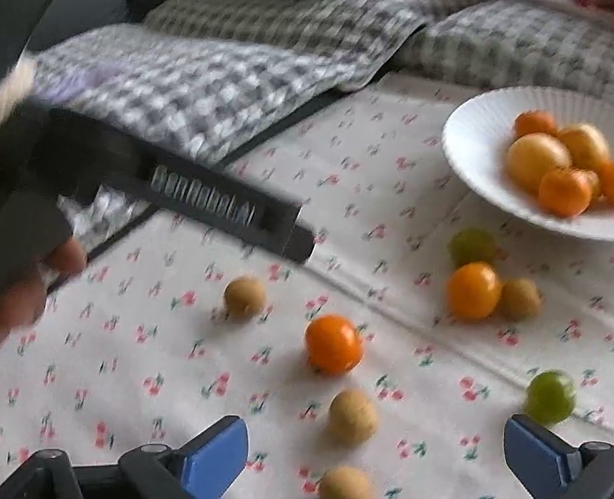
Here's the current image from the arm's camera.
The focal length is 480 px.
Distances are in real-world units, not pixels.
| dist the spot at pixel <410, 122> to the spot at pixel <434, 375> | 274 mm |
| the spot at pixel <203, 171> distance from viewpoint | 140 mm |
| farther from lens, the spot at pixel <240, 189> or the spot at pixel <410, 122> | The spot at pixel <410, 122> |
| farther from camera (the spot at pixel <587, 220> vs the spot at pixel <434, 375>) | The spot at pixel <587, 220> |
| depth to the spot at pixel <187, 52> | 506 mm |
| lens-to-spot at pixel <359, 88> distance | 500 mm |
